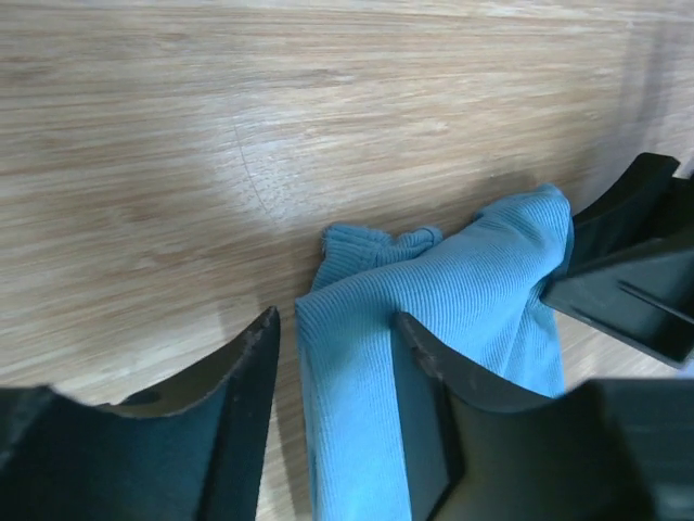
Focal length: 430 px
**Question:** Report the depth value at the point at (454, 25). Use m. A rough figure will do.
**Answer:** 0.17 m

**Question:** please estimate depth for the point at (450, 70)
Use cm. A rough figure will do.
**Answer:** 17 cm

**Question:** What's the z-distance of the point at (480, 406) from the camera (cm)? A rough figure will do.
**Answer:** 6 cm

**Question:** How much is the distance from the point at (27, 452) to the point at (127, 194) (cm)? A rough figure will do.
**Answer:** 11 cm

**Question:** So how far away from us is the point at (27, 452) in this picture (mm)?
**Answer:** 32 mm

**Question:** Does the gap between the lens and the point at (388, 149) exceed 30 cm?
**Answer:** no

